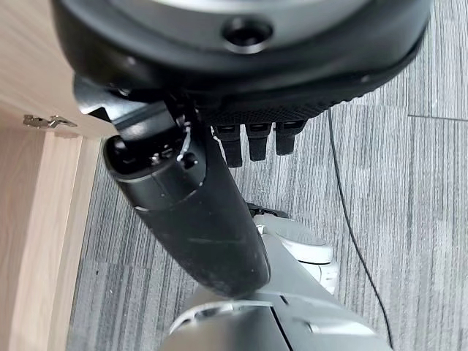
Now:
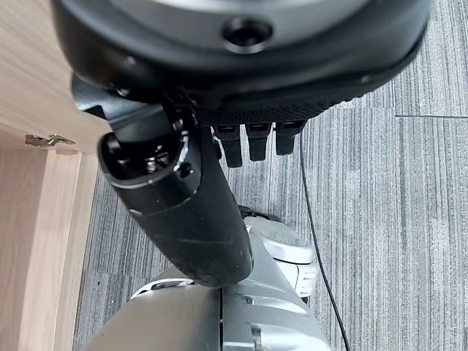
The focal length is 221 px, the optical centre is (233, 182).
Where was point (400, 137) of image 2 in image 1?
[411, 138]
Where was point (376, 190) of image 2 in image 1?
[385, 190]
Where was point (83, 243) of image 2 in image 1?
[82, 231]
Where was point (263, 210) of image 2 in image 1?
[270, 205]
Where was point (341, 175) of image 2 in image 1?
[350, 173]
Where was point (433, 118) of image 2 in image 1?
[444, 120]
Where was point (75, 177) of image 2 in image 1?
[76, 161]
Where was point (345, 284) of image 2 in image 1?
[349, 282]
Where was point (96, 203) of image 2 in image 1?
[96, 190]
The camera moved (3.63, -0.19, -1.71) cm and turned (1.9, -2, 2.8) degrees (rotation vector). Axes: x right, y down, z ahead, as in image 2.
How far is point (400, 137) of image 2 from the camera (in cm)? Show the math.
Same point in image 1: (411, 138)
Lens distortion: small
Corrected for the turn = (411, 138) rotated by (-1.9, 2, -2.8) degrees = (421, 135)
Parallax in x = 421 − 400 = 21 px
Pixels from centre = 421 − 233 = 188 px
Depth = (focal length × move right − pixels from centre × move ahead) ÷ parallax = (221 × 3.63 − 188 × (-1.71)) ÷ 21 = (802.23 − (-321.48)) ÷ 21 = 1123.71 ÷ 21 = 53.5 cm
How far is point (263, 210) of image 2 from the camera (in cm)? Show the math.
Same point in image 1: (270, 205)
Lens distortion: small
Corrected for the turn = (270, 205) rotated by (-1.9, 2, -2.8) degrees = (279, 211)
Parallax in x = 279 − 263 = 16 px
Pixels from centre = 279 − 233 = 46 px
Depth = (focal length × move right − pixels from centre × move ahead) ÷ parallax = (221 × 3.63 − 46 × (-1.71)) ÷ 16 = (802.23 − (-78.66)) ÷ 16 = 880.89 ÷ 16 = 55.1 cm
